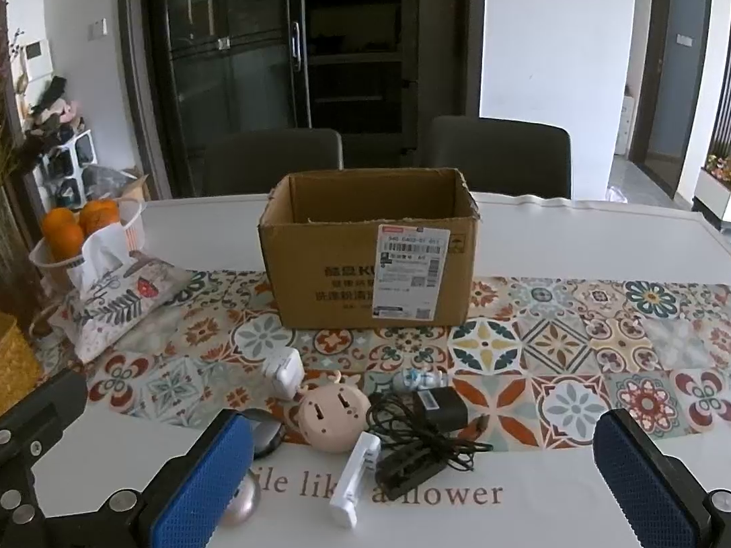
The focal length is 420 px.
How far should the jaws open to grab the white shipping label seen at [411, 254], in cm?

About 7.4 centimeters.

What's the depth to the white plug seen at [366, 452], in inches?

About 13.0 inches.

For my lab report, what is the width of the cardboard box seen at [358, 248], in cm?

About 23.5 centimeters.

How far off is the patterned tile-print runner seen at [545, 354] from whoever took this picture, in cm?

About 48.1 centimeters.

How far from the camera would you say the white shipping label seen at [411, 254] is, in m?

About 0.449 meters.

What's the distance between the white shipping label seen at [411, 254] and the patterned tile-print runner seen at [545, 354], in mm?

About 201 millimeters.

